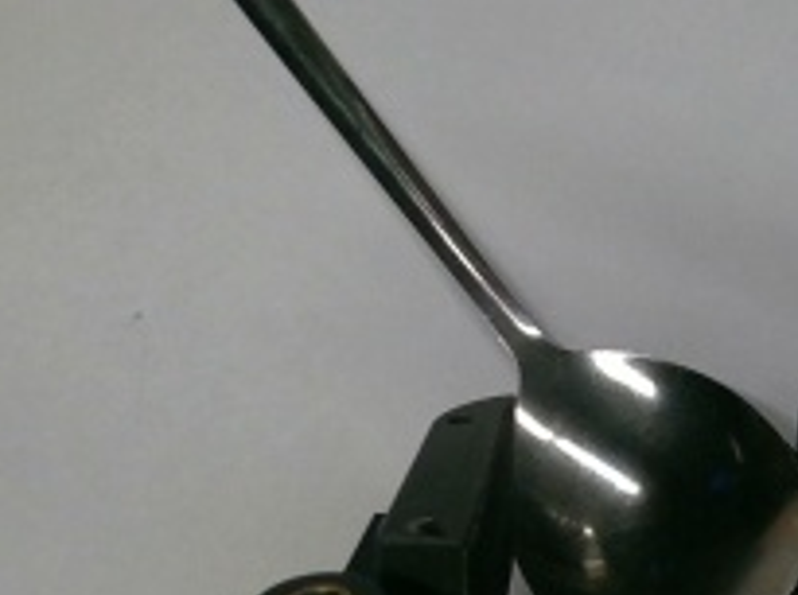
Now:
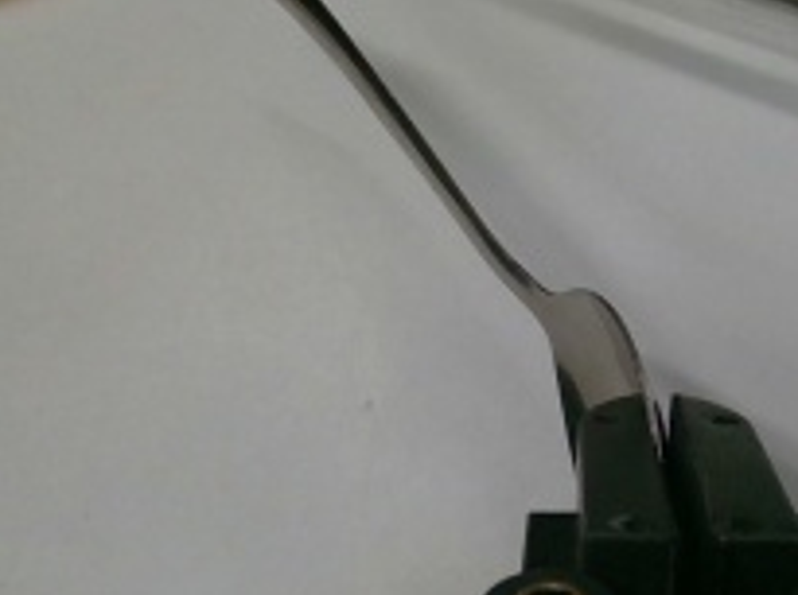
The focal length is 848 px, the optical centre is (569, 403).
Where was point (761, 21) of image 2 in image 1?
out of view
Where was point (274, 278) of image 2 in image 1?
[16, 186]
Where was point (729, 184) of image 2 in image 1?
[533, 12]
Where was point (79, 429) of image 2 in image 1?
out of view
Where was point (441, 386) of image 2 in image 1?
[216, 288]
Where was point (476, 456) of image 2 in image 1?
[260, 364]
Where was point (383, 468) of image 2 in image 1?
[154, 391]
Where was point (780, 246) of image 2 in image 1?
[593, 77]
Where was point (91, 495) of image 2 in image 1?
out of view
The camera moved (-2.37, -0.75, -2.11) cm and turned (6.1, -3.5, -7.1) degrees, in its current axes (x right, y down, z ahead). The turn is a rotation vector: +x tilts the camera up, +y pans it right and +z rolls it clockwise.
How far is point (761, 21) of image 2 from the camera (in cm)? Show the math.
Same point in image 1: out of view, so can't triangulate
Depth ≈ 20.4 cm
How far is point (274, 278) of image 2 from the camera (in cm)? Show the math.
Same point in image 1: (16, 186)
Lens distortion: small
Without the rotation = (16, 186) rotated by (-6.1, 3.5, 7.1) degrees = (123, 227)
Parallax in x = 123 - 274 = -151 px
Pixels from centre = 123 - 569 = -446 px
Depth = (focal length · move right - pixels from centre · move ahead) / parallax = (848 · (-2.37) - (-446) · (-2.11)) / (-151) = (-2009.76 - 941.06) / (-151) = -2950.82 / (-151) = 19.5 cm
